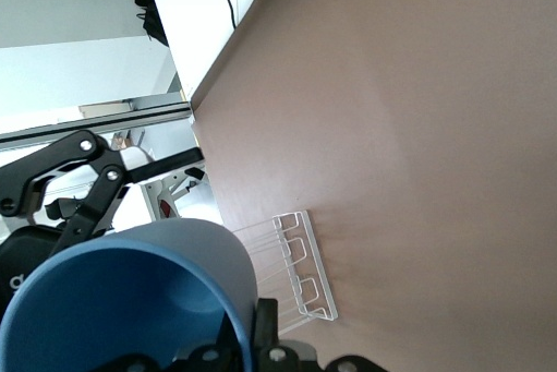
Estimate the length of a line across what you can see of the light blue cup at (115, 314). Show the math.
True size ≈ 7.6 cm
Endpoints: (9, 306), (250, 326)
Size in the image = √((250 - 9)² + (326 - 306)²) = 242 px
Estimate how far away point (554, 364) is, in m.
0.471
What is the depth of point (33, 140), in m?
1.066
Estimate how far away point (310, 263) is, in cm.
87.3
